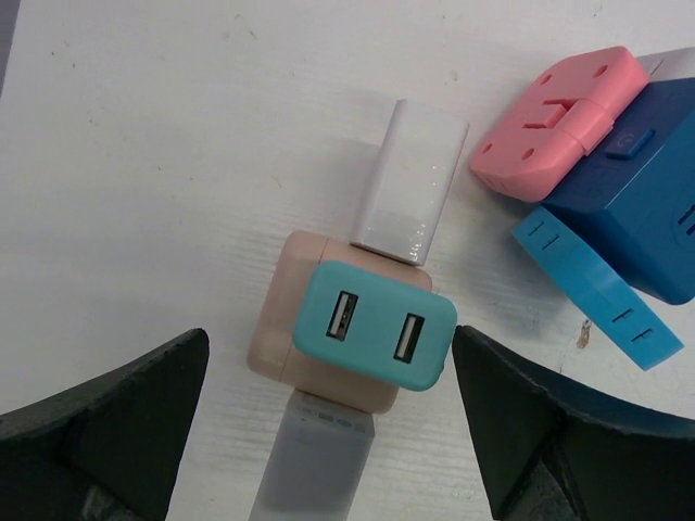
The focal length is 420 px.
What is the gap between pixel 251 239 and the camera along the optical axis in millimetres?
209

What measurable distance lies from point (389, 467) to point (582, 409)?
151mm

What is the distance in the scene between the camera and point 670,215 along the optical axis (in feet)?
0.466

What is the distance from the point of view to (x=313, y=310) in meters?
0.105

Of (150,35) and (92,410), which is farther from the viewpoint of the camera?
(150,35)

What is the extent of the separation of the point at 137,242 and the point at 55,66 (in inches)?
3.86

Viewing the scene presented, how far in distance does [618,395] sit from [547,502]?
0.525 feet

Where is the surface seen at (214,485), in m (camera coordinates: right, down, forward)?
(-0.069, 0.109, 0.206)

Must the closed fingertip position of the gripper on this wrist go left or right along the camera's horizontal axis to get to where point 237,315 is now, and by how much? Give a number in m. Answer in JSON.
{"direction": "left", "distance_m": 0.049}

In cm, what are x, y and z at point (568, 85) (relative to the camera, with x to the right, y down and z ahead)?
(8.7, -7.3, 17.0)

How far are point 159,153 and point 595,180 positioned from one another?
0.194m

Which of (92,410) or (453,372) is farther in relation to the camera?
(453,372)

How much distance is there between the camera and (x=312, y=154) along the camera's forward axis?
210 mm

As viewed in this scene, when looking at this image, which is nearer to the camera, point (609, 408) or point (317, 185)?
point (609, 408)

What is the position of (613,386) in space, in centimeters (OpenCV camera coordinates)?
(12.9, 6.1, 20.9)

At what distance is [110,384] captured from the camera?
0.311 ft

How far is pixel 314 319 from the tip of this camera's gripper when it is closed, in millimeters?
44

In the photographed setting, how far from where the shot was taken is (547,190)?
161mm

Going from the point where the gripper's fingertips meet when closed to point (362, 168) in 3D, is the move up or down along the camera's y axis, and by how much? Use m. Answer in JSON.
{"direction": "up", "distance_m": 0.072}

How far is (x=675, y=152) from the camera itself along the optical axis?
0.447 ft

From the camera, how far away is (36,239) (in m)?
0.207

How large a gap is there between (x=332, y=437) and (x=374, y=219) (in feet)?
0.240

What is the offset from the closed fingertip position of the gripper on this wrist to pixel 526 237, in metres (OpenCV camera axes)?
(0.075, -0.035, 0.016)

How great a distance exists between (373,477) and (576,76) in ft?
0.660

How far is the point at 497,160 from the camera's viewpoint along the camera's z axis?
181mm
